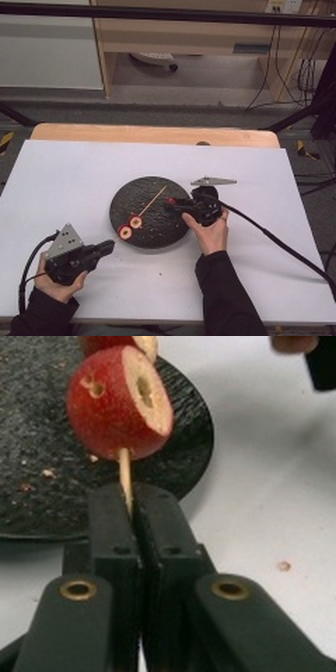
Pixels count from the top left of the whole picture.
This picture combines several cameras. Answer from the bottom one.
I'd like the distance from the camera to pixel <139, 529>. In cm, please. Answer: Maybe 9.4 cm.
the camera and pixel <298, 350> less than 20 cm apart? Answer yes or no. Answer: No.
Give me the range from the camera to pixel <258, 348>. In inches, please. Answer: Estimated at 15.7 in.
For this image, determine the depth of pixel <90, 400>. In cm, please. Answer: Maybe 9.1 cm.
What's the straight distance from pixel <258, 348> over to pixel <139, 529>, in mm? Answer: About 346 mm.
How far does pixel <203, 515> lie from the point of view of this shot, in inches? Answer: It's about 9.1 in away.
